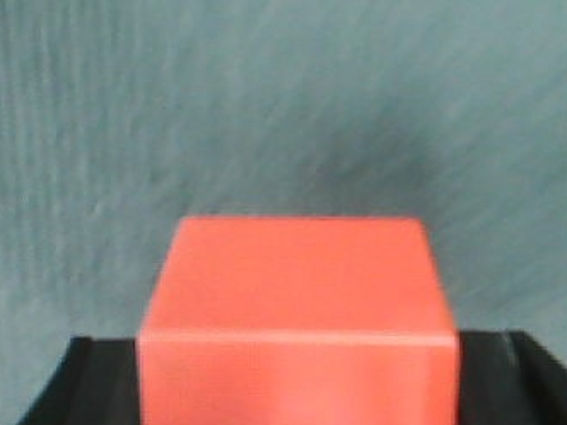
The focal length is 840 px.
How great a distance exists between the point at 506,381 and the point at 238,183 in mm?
58

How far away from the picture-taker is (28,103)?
0.137 m

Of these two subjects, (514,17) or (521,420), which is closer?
(521,420)

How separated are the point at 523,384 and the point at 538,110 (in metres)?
0.052

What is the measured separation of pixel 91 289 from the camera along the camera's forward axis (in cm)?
14.7

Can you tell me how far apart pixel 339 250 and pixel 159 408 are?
3.1 cm

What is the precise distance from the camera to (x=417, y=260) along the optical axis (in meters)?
0.109

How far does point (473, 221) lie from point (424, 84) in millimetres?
25

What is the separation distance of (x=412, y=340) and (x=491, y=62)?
5.9 cm

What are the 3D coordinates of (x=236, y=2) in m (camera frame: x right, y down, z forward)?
(-0.007, -0.033, 0.132)

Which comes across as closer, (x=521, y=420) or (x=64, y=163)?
(x=521, y=420)

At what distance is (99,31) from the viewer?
13.3cm

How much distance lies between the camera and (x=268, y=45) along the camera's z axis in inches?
5.26

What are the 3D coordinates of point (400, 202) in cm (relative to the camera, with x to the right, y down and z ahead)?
(2.0, -0.2, 14.2)

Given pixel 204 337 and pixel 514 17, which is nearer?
pixel 204 337

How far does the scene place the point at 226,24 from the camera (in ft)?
0.435

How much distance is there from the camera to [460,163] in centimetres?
13.9

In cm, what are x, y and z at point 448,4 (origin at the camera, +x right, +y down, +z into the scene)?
(2.6, -3.3, 13.1)

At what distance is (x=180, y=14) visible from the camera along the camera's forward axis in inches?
5.21

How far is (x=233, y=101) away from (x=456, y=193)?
1.58 inches

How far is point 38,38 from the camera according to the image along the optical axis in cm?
13.4
